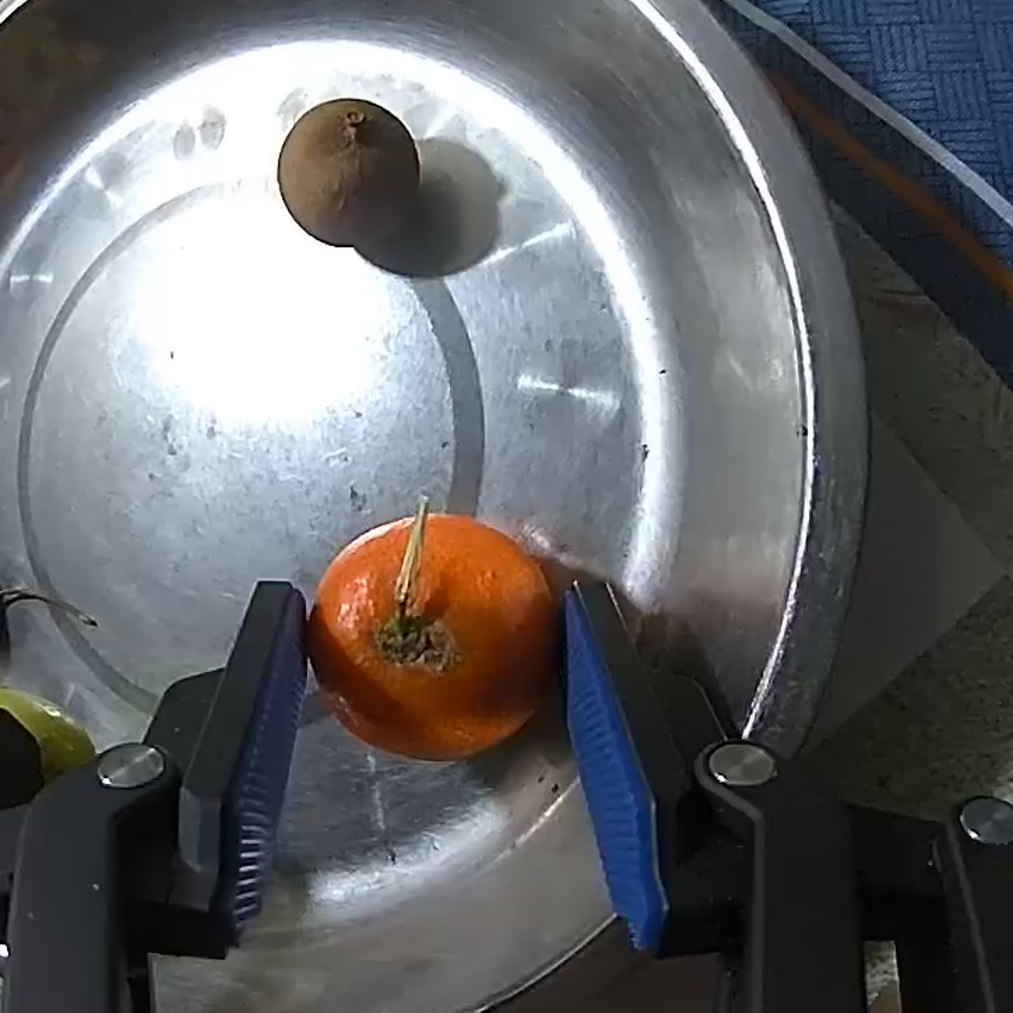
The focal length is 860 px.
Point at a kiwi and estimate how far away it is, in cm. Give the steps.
Position in the image: (344, 159)
Endpoints: (347, 98), (347, 245)
Size in pixels = 245 - 98 = 147 px
Real size ~ 2.6 cm
Distance from the camera = focal length * real size / size in pixels = 860 * 2.6 / 147 = 15.2 cm
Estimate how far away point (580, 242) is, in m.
0.145
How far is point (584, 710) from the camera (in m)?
0.101
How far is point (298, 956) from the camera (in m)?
0.131
